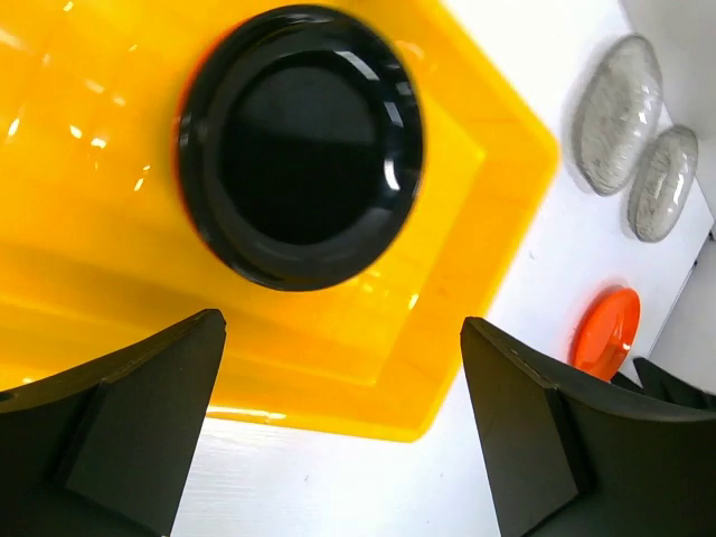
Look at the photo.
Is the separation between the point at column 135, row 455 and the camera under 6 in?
yes
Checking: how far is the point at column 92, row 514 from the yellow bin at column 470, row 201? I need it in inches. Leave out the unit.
12.9
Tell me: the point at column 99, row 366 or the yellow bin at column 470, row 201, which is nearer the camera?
point at column 99, row 366
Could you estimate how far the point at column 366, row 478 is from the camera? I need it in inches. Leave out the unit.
15.9
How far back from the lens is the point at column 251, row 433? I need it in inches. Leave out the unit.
12.4
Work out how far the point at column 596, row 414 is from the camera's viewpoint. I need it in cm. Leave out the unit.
6.5
